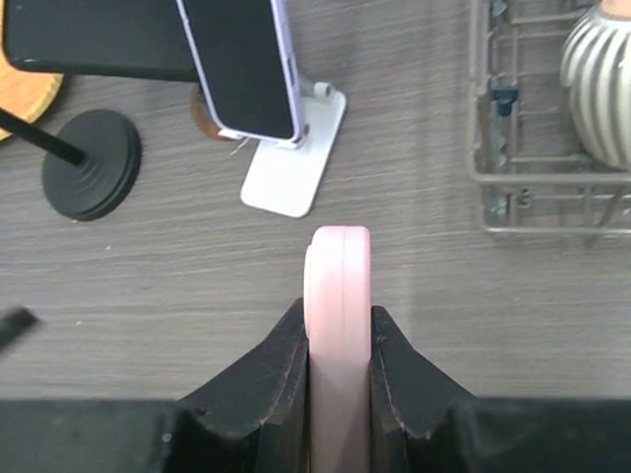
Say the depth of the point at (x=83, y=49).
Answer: about 38.3 cm
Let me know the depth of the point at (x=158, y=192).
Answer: about 49.7 cm
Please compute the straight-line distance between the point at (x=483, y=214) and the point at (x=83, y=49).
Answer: about 29.6 cm
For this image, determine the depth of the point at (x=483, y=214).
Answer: about 34.1 cm
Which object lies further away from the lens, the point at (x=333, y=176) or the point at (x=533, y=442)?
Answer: the point at (x=333, y=176)
